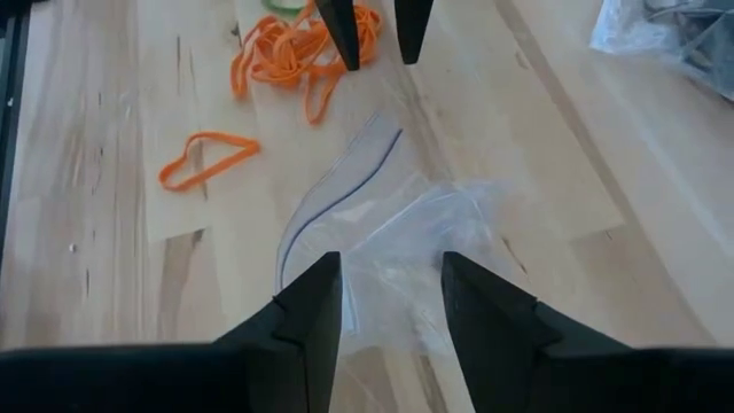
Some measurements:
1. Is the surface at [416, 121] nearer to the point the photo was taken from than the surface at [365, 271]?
No.
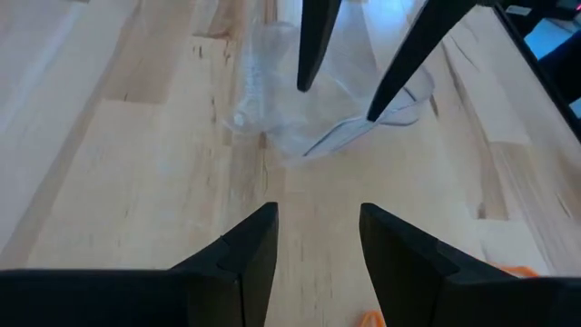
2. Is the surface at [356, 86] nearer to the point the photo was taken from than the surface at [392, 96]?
No.
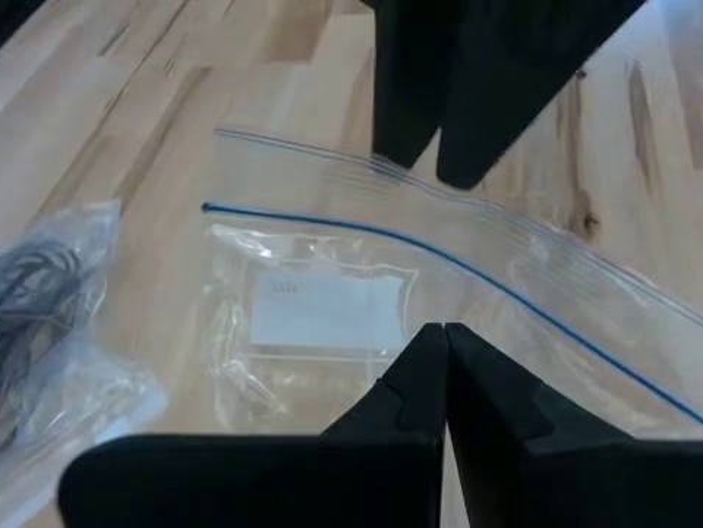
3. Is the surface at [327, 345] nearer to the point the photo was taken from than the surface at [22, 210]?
Yes.
